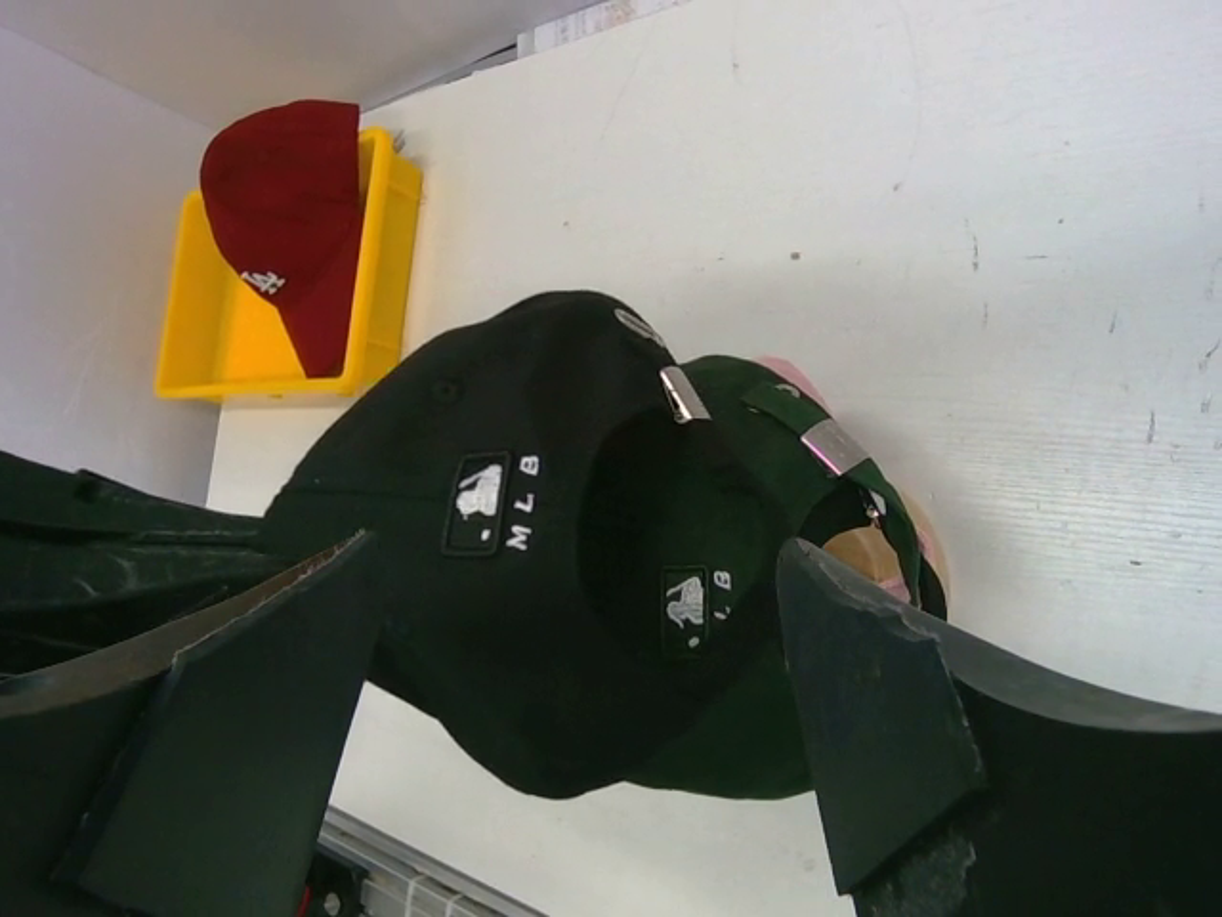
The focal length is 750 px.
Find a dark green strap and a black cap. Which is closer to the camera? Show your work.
Dark green strap: pixel (783, 402), depth ≈ 28.3 cm
Black cap: pixel (579, 549), depth ≈ 19.7 cm
Depths: 19.7 < 28.3
Answer: black cap
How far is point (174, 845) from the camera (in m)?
0.078
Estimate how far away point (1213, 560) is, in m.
0.356
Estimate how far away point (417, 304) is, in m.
0.714
